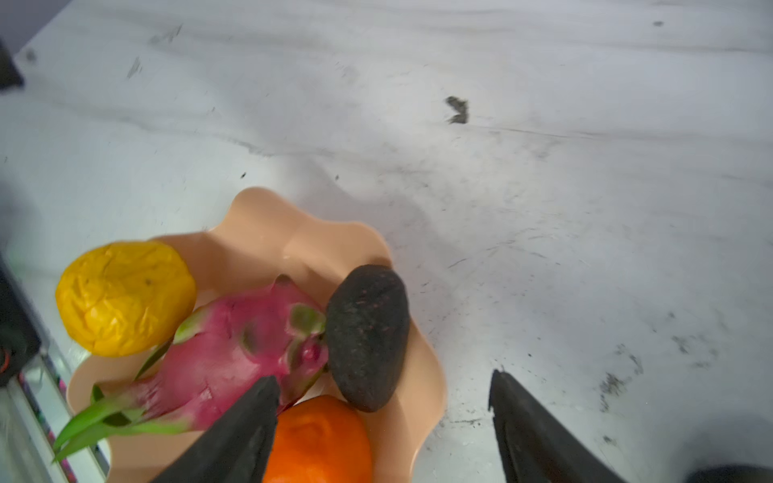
Query: To shift a digital zoom from framing the orange at (127, 287) to framing the magenta dragon fruit at (248, 337), which horizontal direction must the view pan in the image, left or right?
Result: Right
Query: If the wrist camera were aimed at the orange at (127, 287), which way should it pan to aim at the magenta dragon fruit at (248, 337), right or left?
Result: Right
